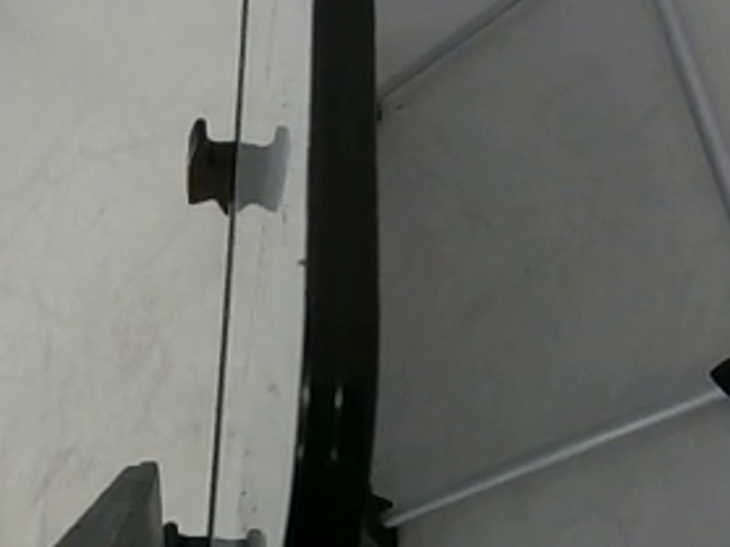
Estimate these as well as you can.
**Is distance camera to the point at column 173, row 312 smaller than 0.16 meters? True or false?**
false

**Is distance camera to the point at column 124, row 37 smaller than 1.1 meters? True or false?**
true

**Is distance camera to the point at column 626, row 433 smaller than 0.4 meters? True or false?**
true

**Is distance camera to the point at column 328, row 325 smaller than 0.046 meters? True or false?**
false

